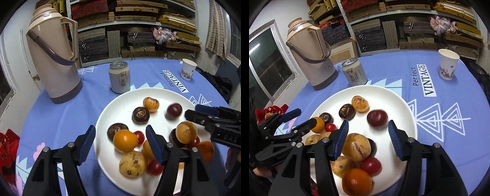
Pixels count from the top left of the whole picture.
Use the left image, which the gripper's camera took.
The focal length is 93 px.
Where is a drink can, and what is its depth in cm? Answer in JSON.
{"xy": [119, 79], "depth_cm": 26.0}
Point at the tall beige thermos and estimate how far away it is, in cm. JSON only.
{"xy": [55, 60], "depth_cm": 19.4}
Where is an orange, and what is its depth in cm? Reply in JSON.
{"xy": [125, 141], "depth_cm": 13.1}
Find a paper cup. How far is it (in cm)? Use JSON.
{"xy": [188, 71], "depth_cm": 30.4}
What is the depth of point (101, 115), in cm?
19.3
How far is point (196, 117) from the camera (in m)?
0.103
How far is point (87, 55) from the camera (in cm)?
110.3
